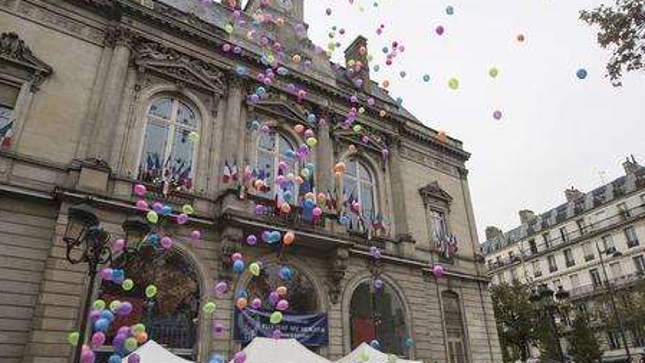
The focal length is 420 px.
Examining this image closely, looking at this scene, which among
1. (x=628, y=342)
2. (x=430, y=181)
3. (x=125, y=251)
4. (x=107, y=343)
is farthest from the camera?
(x=628, y=342)

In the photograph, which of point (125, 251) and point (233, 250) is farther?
point (233, 250)

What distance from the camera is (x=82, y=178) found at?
11.3m

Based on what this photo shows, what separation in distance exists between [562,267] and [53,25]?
45.7m

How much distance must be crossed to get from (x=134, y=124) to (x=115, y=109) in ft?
2.36

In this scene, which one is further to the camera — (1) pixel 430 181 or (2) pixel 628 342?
(2) pixel 628 342

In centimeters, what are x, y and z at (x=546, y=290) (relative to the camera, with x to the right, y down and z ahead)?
(761, 372, 1404)

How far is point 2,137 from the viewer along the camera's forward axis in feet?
36.4

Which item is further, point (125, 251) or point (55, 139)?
point (55, 139)

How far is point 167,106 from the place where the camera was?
1445cm

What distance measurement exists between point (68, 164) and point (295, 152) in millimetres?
7696

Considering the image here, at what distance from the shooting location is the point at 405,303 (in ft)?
53.8

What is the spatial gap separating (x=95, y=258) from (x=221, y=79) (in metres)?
10.4

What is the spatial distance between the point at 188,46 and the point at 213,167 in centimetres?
470

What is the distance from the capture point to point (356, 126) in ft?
58.9

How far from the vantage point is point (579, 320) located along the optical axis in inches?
1179

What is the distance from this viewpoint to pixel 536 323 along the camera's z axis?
28284 mm

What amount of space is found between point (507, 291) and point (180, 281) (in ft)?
84.2

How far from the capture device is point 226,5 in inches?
795

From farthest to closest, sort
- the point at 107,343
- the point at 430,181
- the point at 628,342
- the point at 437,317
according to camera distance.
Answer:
the point at 628,342 → the point at 430,181 → the point at 437,317 → the point at 107,343

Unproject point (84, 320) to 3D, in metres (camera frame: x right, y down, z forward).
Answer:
(-3.62, 2.12, 6.30)

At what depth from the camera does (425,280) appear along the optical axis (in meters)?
17.9

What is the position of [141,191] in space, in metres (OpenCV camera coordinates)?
(-5.31, 0.31, 12.27)
